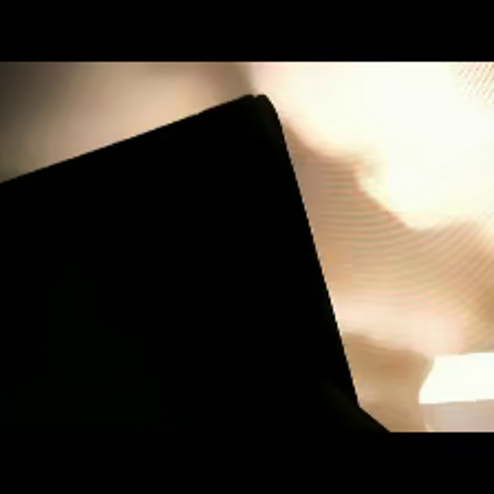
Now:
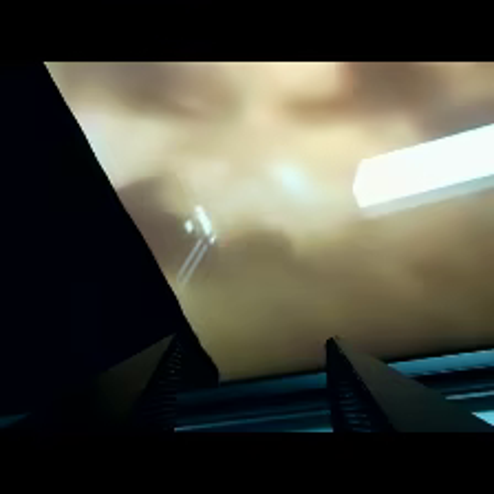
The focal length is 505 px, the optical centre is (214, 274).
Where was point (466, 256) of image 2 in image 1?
out of view
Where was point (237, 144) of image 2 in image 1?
out of view
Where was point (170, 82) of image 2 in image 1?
out of view
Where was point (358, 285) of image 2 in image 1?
out of view
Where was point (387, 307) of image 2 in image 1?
out of view
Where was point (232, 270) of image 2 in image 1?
out of view
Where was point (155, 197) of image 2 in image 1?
out of view
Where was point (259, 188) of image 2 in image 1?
out of view
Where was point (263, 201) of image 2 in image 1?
out of view
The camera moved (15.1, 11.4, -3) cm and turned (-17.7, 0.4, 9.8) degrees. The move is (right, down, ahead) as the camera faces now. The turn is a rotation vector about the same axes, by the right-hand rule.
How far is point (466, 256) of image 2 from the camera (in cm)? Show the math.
Match in image 1: out of view, so can't triangulate
Depth ≈ 28.5 cm
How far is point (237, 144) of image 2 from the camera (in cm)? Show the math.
Match in image 1: out of view, so can't triangulate
Depth ≈ 27.5 cm
